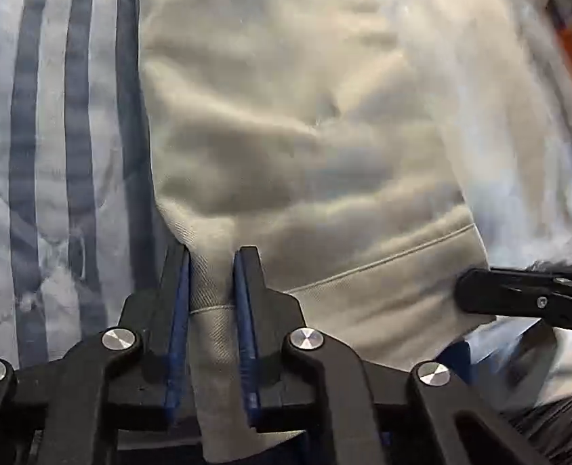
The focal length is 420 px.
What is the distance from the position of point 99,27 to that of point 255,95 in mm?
79

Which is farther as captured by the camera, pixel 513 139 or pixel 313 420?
pixel 513 139

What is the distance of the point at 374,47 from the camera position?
0.640 ft

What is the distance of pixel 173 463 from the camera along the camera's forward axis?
0.14 m

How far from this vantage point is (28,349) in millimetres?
117

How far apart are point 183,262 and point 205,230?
19 millimetres

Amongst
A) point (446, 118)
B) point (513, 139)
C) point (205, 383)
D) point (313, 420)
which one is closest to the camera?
point (313, 420)

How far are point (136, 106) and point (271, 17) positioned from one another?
0.231 ft

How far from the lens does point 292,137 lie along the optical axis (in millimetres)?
148

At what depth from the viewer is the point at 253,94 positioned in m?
0.15

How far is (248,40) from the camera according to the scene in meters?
0.15

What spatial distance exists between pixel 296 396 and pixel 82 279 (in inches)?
3.65

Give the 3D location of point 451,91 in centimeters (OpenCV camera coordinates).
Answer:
(12.7, -9.7, 28.0)

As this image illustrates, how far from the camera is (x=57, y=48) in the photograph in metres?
0.14

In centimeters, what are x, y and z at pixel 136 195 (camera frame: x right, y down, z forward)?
(-5.6, -1.3, 14.9)

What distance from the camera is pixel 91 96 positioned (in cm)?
14.5

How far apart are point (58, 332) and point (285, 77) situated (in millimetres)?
129

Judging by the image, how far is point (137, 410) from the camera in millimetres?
68

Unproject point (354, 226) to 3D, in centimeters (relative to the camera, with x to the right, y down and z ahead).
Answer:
(2.6, -0.2, 15.5)

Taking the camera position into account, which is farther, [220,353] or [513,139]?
[513,139]

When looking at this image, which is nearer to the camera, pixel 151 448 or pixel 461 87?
pixel 151 448

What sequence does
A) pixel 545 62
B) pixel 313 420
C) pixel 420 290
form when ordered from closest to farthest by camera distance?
pixel 313 420
pixel 420 290
pixel 545 62

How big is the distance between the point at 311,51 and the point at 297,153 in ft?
0.18
